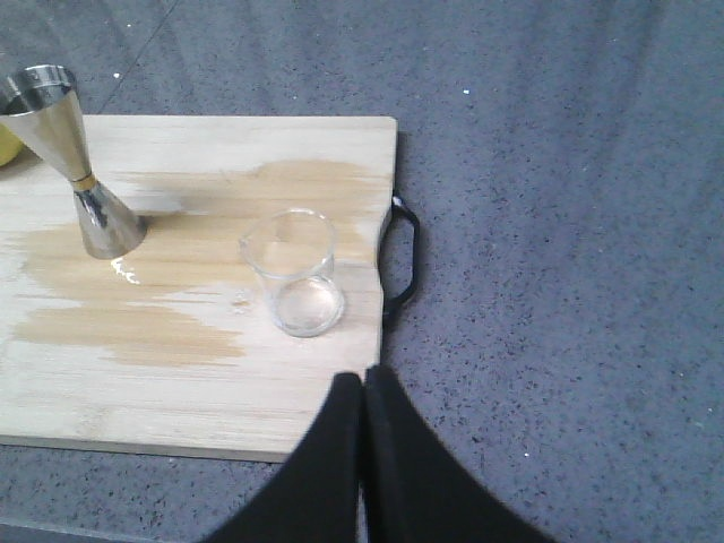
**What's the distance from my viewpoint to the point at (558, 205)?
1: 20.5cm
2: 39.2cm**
2

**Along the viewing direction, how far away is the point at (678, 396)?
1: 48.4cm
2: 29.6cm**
2

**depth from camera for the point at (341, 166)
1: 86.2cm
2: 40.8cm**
2

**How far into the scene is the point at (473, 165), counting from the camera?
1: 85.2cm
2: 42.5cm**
2

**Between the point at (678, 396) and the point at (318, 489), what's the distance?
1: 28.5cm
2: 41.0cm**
1

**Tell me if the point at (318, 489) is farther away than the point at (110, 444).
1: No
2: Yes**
1

